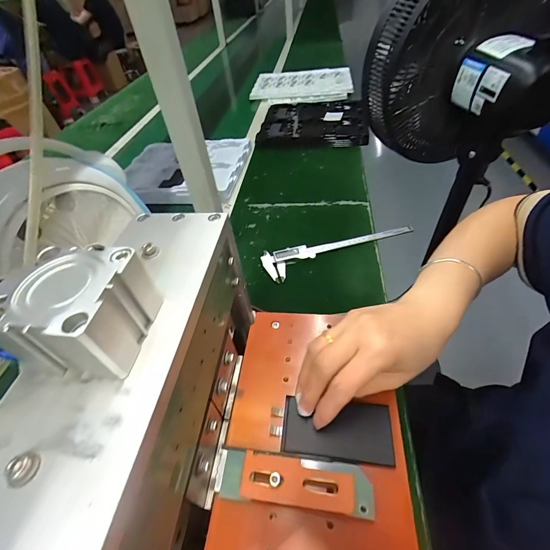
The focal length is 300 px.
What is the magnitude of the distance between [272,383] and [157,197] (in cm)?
56.7

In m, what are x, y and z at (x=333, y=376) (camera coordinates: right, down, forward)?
(0.045, 0.078, 0.232)

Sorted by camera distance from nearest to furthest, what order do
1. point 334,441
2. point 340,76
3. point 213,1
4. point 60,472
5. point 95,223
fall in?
1. point 60,472
2. point 334,441
3. point 95,223
4. point 340,76
5. point 213,1

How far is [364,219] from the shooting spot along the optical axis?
0.640 m

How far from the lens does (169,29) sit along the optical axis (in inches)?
15.13

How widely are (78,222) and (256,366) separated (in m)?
0.267

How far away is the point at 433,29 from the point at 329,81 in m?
0.821

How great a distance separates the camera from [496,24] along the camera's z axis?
0.537 meters

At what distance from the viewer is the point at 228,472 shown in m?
0.228

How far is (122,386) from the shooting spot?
14.6 cm

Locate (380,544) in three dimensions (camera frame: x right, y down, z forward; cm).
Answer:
(7.2, 18.3, 20.7)

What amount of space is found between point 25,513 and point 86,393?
1.78 inches

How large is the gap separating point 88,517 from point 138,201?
40.5 cm

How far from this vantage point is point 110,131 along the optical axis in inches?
42.63

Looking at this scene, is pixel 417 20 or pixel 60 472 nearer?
pixel 60 472

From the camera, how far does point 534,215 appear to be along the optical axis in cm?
31.2

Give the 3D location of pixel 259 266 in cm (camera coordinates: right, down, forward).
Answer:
(-2.7, -1.5, 54.0)

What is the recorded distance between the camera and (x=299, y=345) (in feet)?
0.989

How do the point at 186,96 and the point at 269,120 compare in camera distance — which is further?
the point at 269,120

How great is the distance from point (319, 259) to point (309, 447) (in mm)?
344

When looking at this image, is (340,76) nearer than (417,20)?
No

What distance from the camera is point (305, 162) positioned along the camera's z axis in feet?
2.573

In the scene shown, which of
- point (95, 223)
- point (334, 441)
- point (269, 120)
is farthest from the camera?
point (269, 120)
